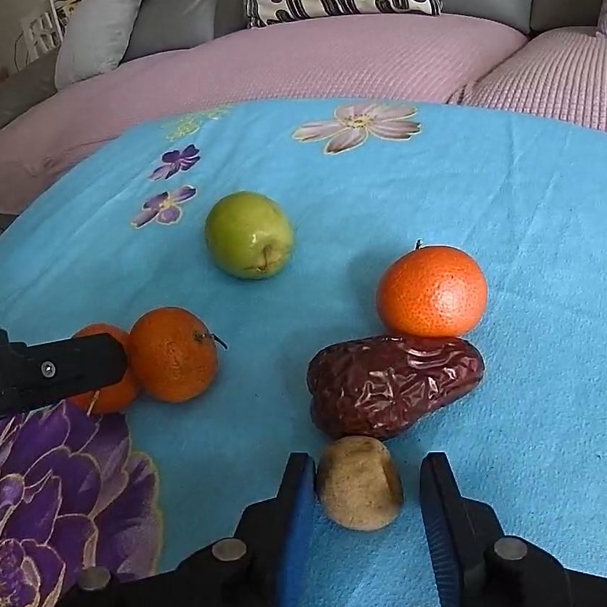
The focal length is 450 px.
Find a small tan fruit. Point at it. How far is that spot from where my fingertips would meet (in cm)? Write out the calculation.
Where the fingertips would meet: pixel (365, 474), depth ≈ 12.9 cm
Small tan fruit: pixel (358, 486), depth ≈ 11.0 cm
Ahead = object depth - fingertip depth = 11.0 - 12.9 = -1.9 cm
Right of the fingertips ≈ -0.2 cm
Down from the fingertips ≈ -0.2 cm
Straight-line distance = √(ahead² + right² + down²) = √((-1.9)² + (-0.2)² + (-0.2)²) = 1.9 cm
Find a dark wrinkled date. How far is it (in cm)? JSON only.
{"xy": [374, 388], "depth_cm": 12.4}
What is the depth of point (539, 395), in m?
0.135
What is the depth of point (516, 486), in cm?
11.8
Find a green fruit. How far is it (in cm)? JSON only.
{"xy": [249, 230], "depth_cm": 17.9}
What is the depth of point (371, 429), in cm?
12.5
